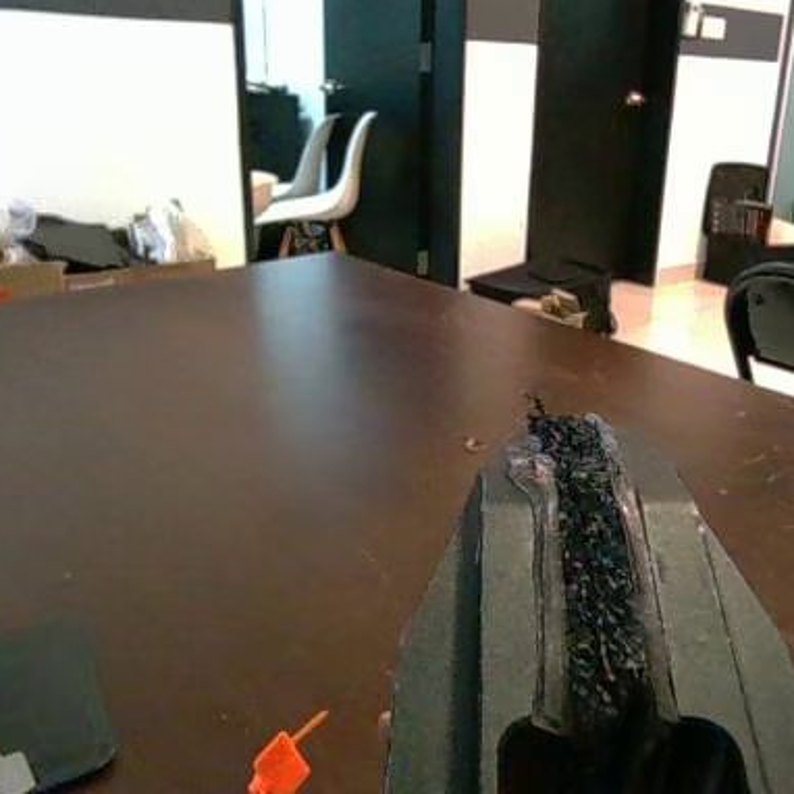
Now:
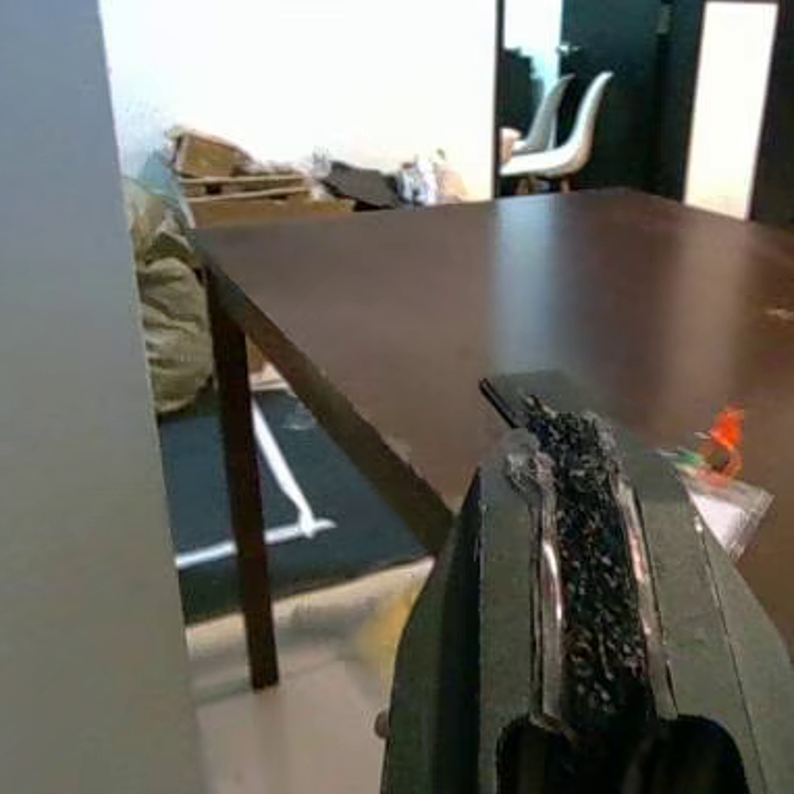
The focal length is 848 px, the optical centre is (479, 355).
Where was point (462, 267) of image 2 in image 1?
[79, 387]
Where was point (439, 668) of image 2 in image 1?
on the gripper
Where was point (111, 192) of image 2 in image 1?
out of view
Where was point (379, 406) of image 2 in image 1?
out of view
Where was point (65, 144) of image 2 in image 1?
out of view
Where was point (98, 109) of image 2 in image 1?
out of view
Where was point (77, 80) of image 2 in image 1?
out of view
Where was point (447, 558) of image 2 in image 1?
on the gripper
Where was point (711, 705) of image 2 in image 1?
on the gripper
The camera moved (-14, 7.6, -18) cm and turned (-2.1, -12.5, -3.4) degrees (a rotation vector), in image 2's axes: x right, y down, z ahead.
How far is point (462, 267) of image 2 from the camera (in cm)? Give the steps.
In image 1: (79, 387)
Lens distortion: small
Corrected for the turn = (79, 387) rotated by (2.1, 12.5, 3.4) degrees = (287, 338)
Disparity in x = 287 − 462 = -175 px
Pixels from centre = 287 − 479 = -192 px
Depth = (focal length × move right − pixels from centre × move ahead) ÷ disparity = (848 × (-14) − (-192) × (-18)) ÷ (-175) = (-11872 − 3456) ÷ (-175) = -15328 ÷ (-175) = 87.6 cm
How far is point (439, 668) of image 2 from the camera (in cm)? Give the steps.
In image 1: it moves with the camera, so can't triangulate
Estimated depth ≈ 7.1 cm
